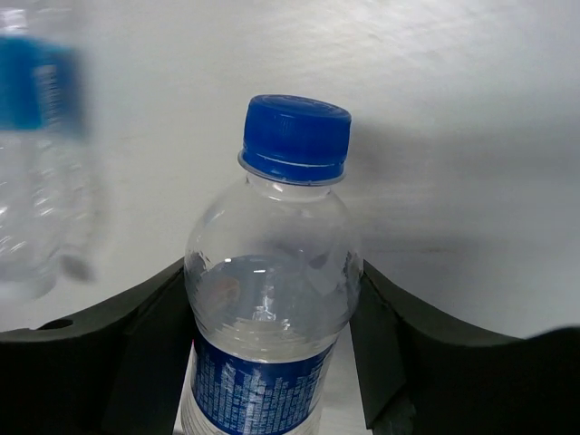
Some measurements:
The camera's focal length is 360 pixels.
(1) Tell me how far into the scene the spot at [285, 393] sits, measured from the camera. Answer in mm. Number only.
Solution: 108
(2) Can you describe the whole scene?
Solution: A clear plastic bottle with a blue cap and a blue label with white print is between two black gripper fingers. Behind it is a pale, slightly shiny surface with soft shadows. Another clear item with a blue band, which looks like a bottle, is blurred at the left edge.
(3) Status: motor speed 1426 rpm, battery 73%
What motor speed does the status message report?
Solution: The motor speed is 1426 rpm.
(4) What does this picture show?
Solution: A clear plastic bottle with a blue cap and blue label sits between two black gripper fingers above a pale surface.
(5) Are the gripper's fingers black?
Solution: Yes, they're black.
